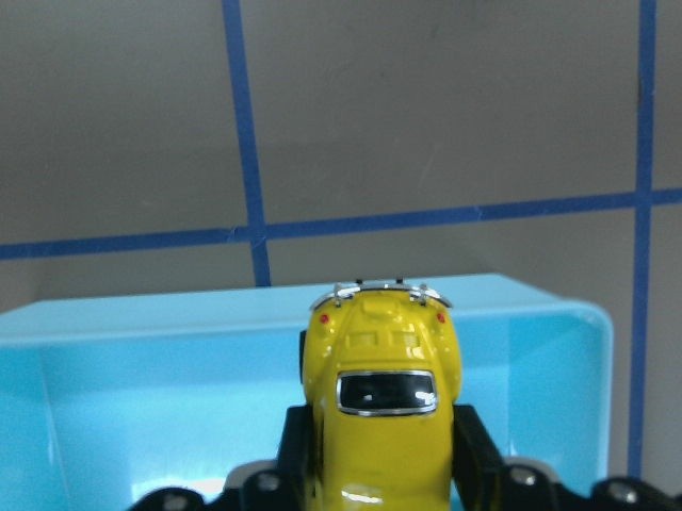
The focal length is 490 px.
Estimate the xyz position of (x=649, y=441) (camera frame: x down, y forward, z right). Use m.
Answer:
(0.128, 0.330, 0.203)

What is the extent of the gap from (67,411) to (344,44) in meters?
0.290

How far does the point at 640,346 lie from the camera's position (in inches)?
12.51

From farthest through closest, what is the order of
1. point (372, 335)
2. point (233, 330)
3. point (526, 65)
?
point (526, 65)
point (233, 330)
point (372, 335)

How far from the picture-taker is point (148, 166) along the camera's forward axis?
0.295 metres

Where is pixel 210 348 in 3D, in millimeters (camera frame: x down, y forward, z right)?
(61, 312, -87)

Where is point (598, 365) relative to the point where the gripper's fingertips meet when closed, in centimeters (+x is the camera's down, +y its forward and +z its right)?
(-0.7, 7.2, 10.7)

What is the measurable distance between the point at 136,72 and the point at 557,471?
329mm

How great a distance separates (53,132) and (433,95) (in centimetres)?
22.6

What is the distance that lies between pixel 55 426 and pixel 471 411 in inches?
11.52

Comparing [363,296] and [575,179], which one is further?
[575,179]

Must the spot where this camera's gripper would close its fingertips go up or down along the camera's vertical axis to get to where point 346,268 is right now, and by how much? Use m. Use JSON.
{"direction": "up", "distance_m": 0.050}

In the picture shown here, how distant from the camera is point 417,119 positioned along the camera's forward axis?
11.48 inches

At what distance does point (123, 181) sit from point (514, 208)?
23.8 centimetres

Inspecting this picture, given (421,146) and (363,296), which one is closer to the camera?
(363,296)

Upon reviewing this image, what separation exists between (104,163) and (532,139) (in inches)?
10.09

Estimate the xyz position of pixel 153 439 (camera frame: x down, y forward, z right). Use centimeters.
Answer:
(12.3, 32.3, -12.7)

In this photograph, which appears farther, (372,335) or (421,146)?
(421,146)

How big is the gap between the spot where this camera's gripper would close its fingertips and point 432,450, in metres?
0.037

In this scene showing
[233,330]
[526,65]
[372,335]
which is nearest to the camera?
[372,335]

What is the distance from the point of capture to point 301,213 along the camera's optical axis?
11.85 inches

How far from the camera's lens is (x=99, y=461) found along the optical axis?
32.5 centimetres

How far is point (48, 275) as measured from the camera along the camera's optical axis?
30.7 cm

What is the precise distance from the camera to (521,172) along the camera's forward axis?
0.976 feet

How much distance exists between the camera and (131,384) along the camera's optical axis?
1.037ft

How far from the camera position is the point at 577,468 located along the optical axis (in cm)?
25.6

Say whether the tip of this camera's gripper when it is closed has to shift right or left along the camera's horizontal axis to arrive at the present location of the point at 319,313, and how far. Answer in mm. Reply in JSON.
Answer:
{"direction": "left", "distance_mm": 19}
